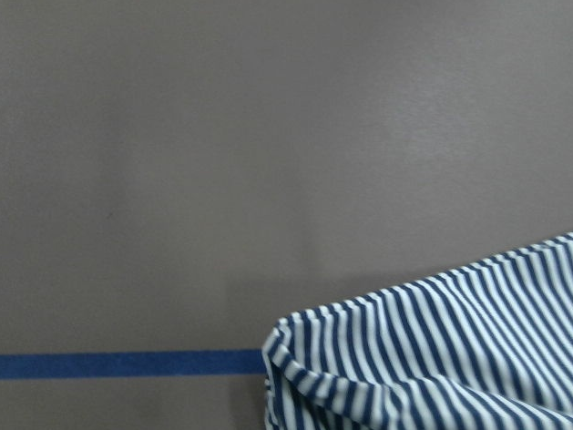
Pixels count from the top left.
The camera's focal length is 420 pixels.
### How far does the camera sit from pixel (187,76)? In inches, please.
8.3 inches

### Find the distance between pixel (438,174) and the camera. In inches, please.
7.7 inches

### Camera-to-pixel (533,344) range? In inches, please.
6.8 inches

